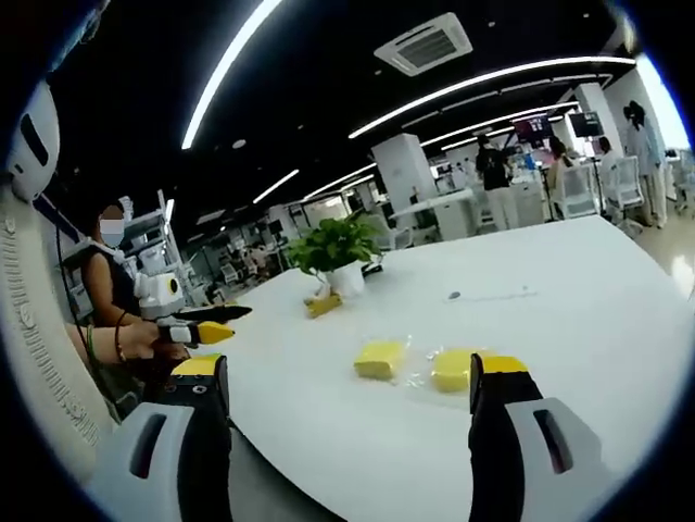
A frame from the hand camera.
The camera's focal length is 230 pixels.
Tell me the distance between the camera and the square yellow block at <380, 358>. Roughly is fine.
42 cm
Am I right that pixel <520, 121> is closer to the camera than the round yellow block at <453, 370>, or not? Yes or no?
no
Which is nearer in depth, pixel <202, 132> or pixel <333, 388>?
pixel <333, 388>
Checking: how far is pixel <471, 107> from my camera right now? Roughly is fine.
422 cm
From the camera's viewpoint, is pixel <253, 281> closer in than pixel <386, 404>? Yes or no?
no
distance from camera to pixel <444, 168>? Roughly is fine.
552 cm
